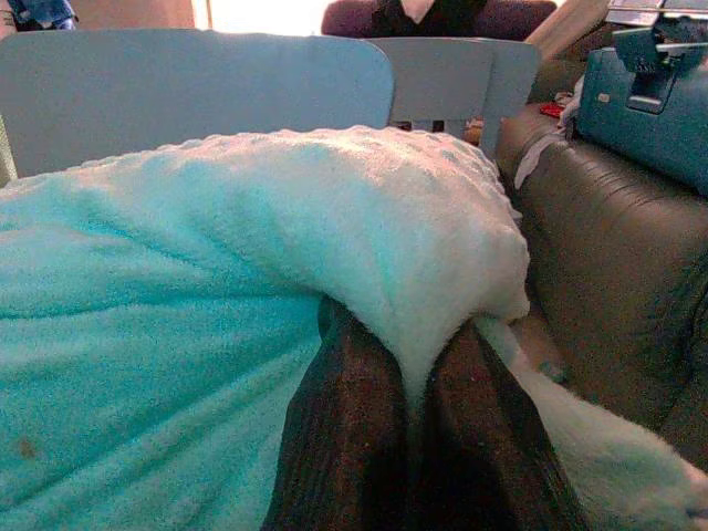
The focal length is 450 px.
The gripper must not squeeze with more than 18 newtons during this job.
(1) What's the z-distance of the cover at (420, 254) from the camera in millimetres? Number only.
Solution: 72
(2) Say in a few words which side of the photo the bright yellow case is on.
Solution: The right, but it's dark teal-blue, not yellow.
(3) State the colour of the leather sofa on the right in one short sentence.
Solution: The sofa is brown.
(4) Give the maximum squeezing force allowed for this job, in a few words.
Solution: 18 newtons
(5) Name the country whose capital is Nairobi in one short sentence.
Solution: Nairobi is the capital of Kenya.
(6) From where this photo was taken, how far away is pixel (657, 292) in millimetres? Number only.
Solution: 556
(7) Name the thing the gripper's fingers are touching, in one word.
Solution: Blanket
